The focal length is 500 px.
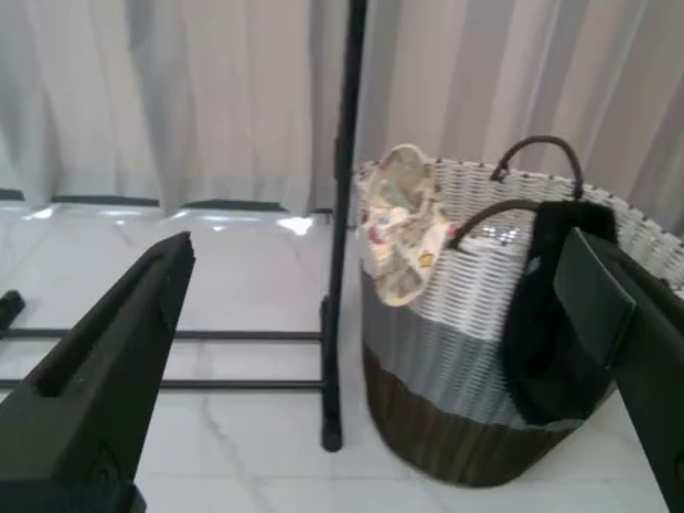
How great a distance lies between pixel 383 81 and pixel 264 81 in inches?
12.37

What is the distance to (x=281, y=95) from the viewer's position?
4.350ft

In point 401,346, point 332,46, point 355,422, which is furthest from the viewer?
point 332,46

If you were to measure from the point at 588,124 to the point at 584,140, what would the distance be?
0.05m

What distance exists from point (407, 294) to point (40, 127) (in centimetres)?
121.8

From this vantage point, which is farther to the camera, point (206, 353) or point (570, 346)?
point (206, 353)

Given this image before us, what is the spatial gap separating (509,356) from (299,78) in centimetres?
95.1

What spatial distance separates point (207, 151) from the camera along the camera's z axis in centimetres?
142.0

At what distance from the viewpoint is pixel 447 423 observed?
76.7 centimetres

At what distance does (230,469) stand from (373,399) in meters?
0.27

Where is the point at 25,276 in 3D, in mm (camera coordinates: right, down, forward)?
(-768, 48, 1179)

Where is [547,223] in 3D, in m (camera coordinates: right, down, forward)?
(0.228, -0.037, 0.546)

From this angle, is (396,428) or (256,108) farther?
(256,108)

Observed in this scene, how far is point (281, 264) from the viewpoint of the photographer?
1323 mm

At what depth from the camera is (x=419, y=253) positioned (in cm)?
61.0

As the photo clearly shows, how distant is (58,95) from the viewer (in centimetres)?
130.5

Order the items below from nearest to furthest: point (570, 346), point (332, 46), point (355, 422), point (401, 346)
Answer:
point (570, 346) < point (401, 346) < point (355, 422) < point (332, 46)

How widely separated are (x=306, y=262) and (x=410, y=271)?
74.3 centimetres

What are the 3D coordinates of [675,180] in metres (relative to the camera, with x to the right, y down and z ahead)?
(0.965, -0.221, 1.413)

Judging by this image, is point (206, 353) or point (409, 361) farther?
point (206, 353)

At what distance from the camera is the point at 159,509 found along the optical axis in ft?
2.50

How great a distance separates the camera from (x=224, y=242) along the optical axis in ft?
4.51

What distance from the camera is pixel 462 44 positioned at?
124.1 cm
